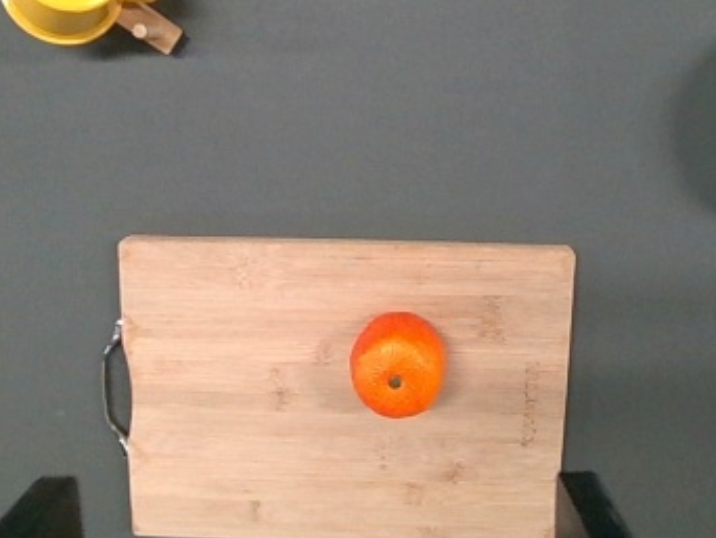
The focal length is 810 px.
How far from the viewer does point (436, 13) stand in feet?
1.828

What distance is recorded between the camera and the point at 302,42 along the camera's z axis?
1.856 feet

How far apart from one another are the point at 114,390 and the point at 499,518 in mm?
313

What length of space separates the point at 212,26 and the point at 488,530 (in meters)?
0.433

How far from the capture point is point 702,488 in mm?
635

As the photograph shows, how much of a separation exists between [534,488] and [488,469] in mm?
39

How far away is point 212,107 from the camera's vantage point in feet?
1.900

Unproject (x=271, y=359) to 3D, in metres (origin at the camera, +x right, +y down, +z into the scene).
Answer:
(-0.065, 0.067, 0.615)

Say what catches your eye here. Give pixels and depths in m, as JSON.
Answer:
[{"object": "board", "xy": [241, 379], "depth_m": 0.621}, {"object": "orange", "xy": [400, 365], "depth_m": 0.548}]

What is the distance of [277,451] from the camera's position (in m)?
0.633

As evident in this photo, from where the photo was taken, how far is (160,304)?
609 mm

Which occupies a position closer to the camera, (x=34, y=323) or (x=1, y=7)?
(x=1, y=7)

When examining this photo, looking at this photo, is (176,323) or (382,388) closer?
(382,388)

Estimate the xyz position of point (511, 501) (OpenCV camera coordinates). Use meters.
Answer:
(0.119, 0.178, 0.633)

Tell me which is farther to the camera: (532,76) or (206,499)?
(206,499)

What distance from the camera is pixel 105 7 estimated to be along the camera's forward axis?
1.593 feet

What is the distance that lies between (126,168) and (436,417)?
0.969ft

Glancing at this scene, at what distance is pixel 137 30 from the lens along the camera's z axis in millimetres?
530
